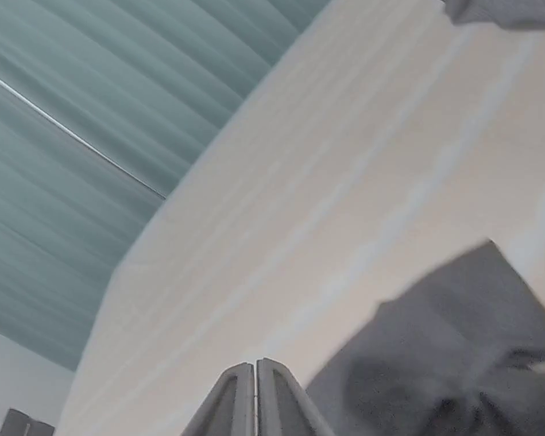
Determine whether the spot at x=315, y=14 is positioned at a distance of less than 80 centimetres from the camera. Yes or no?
no
